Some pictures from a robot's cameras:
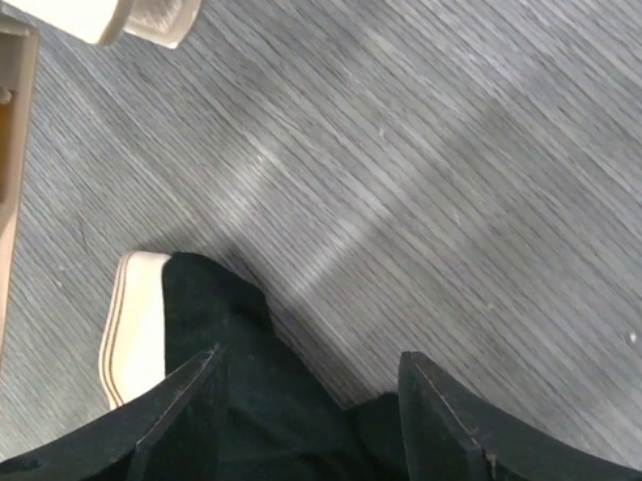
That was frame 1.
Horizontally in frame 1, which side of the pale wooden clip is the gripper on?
right
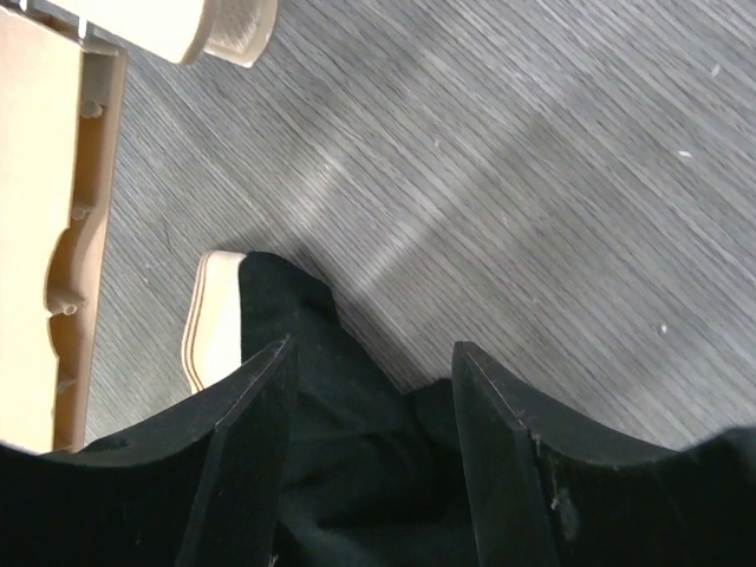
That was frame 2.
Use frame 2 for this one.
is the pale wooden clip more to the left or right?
left
